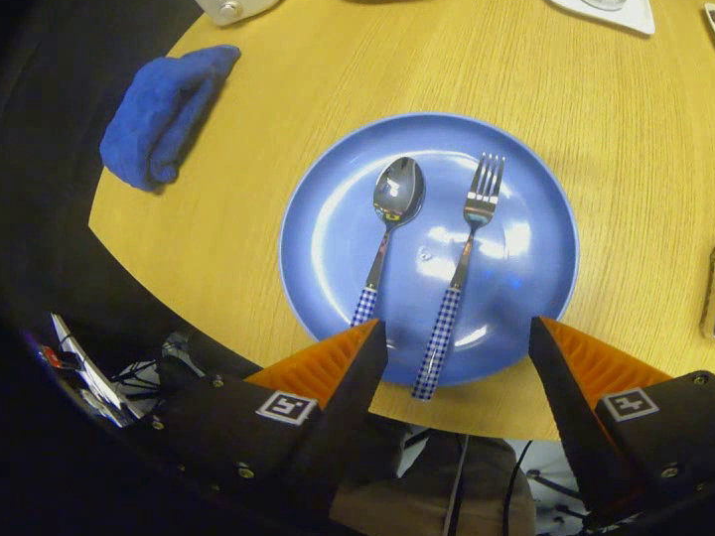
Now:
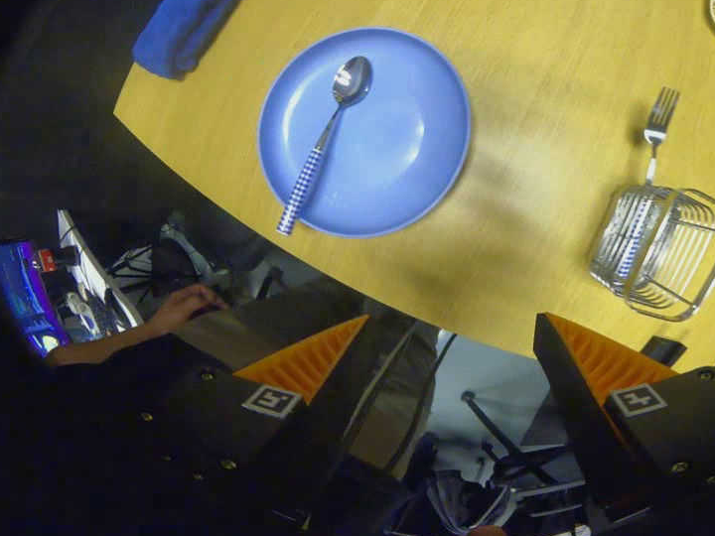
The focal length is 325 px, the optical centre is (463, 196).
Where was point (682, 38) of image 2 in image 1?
[709, 78]
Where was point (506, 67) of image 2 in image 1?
[576, 144]
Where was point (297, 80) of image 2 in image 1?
[323, 192]
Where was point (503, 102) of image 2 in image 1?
[588, 186]
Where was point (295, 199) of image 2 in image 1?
hidden
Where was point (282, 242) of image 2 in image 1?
hidden
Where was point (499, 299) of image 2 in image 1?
hidden
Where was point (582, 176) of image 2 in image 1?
[686, 248]
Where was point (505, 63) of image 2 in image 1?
[574, 139]
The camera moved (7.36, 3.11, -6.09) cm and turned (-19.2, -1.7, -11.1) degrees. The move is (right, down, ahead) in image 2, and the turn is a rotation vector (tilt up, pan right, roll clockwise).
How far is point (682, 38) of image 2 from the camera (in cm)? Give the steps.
In image 1: (709, 78)
Lens distortion: too large to triangulate
Estimated depth ≈ 27.0 cm
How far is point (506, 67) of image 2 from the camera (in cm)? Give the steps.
In image 1: (576, 144)
Lens distortion: too large to triangulate
Estimated depth ≈ 28.1 cm
